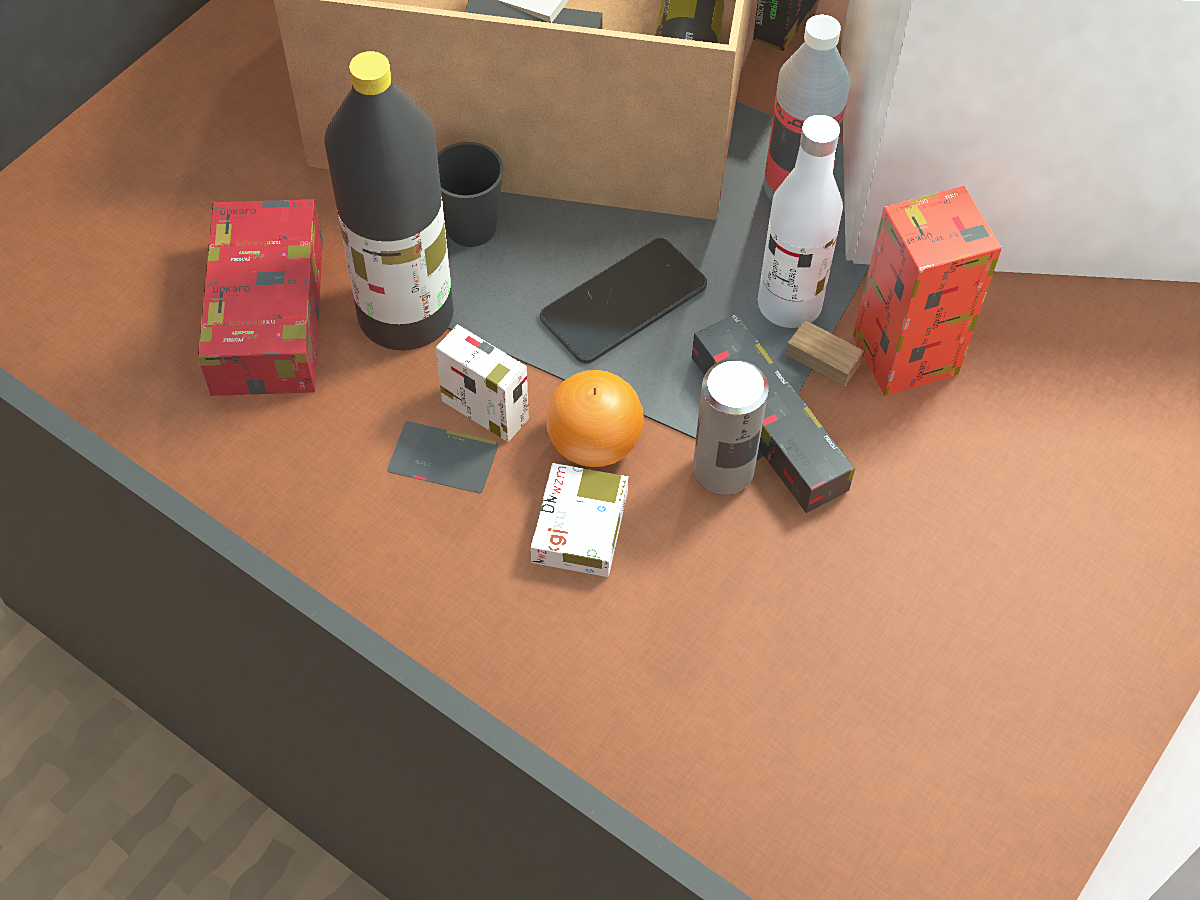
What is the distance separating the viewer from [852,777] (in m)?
1.299

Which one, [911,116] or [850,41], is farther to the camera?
[850,41]

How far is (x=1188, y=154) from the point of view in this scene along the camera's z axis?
4.633 ft

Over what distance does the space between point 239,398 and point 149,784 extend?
64.3cm

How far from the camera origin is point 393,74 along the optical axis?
4.893ft

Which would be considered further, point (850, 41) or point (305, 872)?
point (305, 872)

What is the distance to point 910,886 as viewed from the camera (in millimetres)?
1254

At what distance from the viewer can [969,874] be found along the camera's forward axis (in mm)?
1259

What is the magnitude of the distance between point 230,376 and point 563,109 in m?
0.379

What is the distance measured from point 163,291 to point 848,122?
668 millimetres

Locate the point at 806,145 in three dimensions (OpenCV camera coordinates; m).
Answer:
(0.167, -0.246, 1.345)

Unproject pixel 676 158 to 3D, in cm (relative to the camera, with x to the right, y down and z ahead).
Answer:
(7.0, -26.7, 152.5)

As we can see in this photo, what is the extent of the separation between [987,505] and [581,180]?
483 millimetres

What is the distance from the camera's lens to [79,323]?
152.0 centimetres

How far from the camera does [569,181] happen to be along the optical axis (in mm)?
1576

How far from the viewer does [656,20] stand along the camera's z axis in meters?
1.724

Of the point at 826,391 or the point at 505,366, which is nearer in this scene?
the point at 505,366
